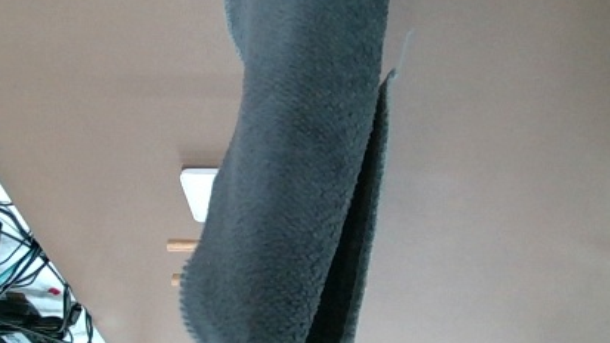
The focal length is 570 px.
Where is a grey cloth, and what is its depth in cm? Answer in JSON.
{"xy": [273, 274], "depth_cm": 15.3}
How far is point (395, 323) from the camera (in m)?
1.014
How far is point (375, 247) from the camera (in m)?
0.832
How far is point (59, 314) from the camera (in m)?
1.093
